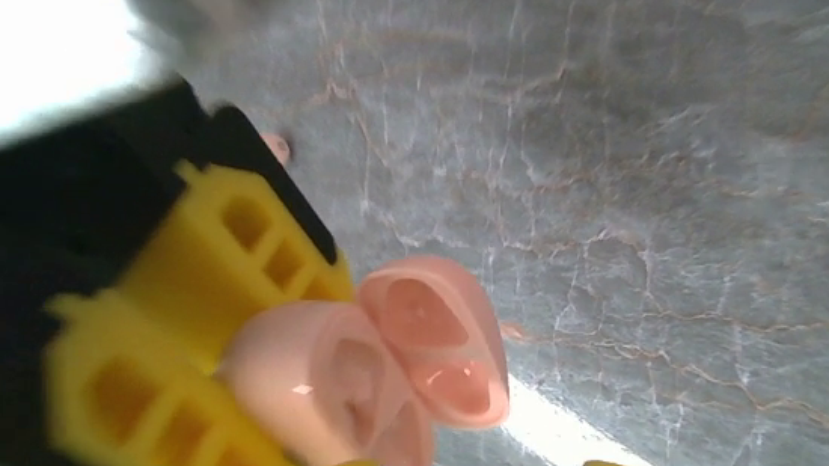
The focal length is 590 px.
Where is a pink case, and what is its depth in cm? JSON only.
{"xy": [344, 380], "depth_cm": 9.7}
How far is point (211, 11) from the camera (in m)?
0.286
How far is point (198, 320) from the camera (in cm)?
10.0
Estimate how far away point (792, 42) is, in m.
0.170
